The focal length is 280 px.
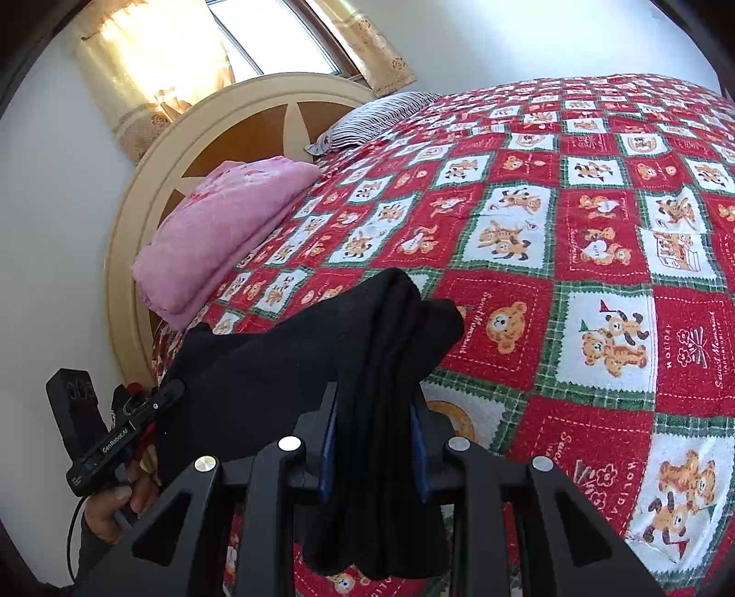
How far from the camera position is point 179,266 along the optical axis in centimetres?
50.9

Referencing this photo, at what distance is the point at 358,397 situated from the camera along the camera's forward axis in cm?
10.2

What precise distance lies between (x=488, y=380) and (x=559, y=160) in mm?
319

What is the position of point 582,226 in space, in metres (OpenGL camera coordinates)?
(0.193, 0.081, -0.194)

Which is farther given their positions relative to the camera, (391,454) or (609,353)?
(609,353)

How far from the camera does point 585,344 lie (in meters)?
0.139

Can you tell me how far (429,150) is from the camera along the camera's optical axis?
0.469 m

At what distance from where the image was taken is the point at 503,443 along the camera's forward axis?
0.431 ft

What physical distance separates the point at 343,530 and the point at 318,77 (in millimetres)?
1578

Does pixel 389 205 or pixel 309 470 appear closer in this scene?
pixel 309 470

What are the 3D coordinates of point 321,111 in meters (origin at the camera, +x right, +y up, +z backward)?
(-0.230, 0.980, -1.083)

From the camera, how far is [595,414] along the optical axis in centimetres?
11.1

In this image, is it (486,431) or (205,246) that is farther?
(205,246)

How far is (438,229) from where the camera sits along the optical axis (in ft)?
0.948

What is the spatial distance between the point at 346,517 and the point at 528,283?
0.194 metres

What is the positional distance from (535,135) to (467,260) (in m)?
0.297

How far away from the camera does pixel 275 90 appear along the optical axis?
895mm

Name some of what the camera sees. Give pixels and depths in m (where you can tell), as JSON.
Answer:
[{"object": "round headboard", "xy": [220, 137], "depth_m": 0.814}, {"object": "curtained window", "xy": [257, 41]}, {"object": "pants", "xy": [321, 362]}]
